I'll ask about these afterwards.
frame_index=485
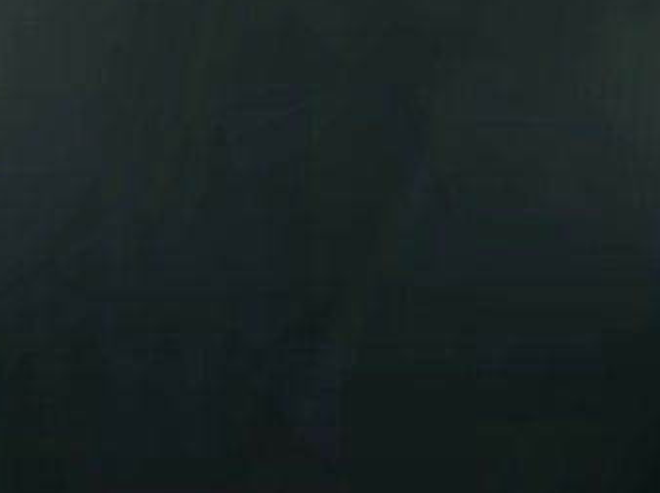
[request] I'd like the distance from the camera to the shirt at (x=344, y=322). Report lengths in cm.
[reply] 36.5
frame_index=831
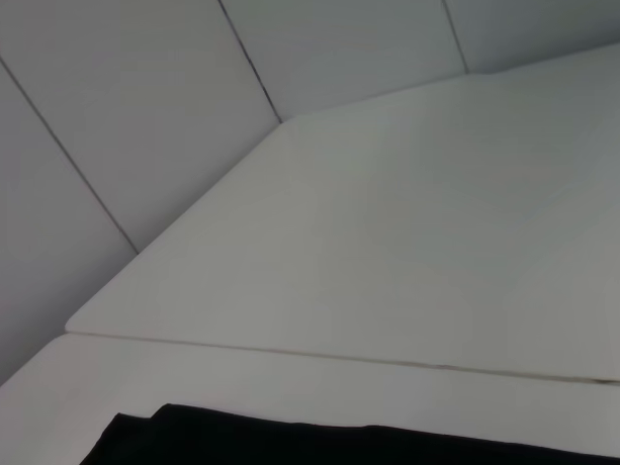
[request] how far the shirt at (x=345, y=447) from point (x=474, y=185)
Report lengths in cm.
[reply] 34.1
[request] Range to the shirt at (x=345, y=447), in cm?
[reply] 42.3
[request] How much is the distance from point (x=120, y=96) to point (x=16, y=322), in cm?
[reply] 36.7
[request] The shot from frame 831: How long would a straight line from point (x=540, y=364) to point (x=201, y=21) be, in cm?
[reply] 86.1
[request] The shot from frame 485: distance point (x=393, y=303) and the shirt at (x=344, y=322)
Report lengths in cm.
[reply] 1.9
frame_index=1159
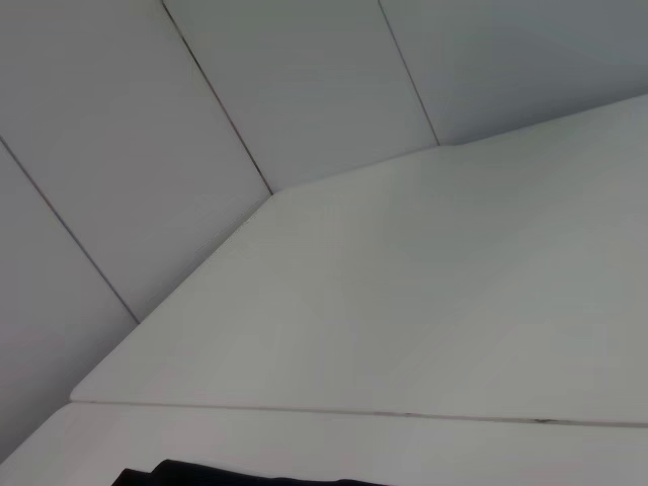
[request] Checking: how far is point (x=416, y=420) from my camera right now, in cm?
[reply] 49.6
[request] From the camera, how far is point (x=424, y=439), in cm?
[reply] 47.4
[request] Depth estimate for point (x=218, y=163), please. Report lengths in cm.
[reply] 118.0
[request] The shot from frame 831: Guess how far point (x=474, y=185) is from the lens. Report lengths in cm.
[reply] 65.5
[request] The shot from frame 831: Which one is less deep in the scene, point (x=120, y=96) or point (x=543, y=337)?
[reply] point (x=543, y=337)
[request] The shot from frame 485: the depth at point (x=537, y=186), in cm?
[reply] 34.4
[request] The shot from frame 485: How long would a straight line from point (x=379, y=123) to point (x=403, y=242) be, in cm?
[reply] 5.1
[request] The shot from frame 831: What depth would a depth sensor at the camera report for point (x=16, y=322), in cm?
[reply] 85.5
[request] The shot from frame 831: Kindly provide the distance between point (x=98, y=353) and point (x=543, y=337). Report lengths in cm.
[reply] 50.9
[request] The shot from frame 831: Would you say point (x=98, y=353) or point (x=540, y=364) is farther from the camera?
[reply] point (x=98, y=353)
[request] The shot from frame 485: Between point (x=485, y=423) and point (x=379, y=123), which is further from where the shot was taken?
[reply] point (x=379, y=123)
